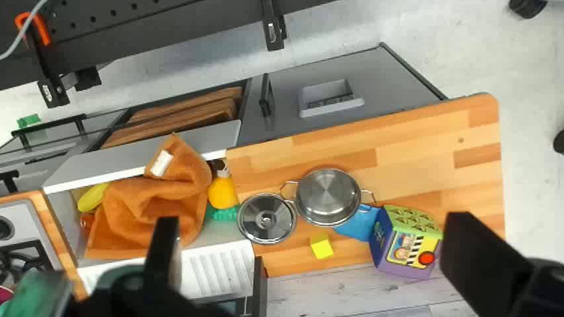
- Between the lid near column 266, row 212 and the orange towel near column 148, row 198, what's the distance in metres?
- I get 0.194 meters.
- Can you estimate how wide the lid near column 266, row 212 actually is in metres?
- The lid near column 266, row 212: about 0.088 meters.
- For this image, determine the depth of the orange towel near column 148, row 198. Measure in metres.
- About 0.797 meters.
